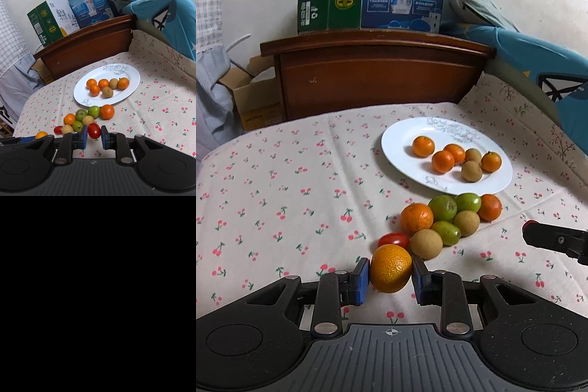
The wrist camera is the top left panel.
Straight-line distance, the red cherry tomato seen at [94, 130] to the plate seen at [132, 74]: 0.236 m.
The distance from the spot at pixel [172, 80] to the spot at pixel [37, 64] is 0.809 m.
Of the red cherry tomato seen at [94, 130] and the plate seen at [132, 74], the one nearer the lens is the red cherry tomato.
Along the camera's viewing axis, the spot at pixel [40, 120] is 0.327 m out.
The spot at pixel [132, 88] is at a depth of 0.269 m.
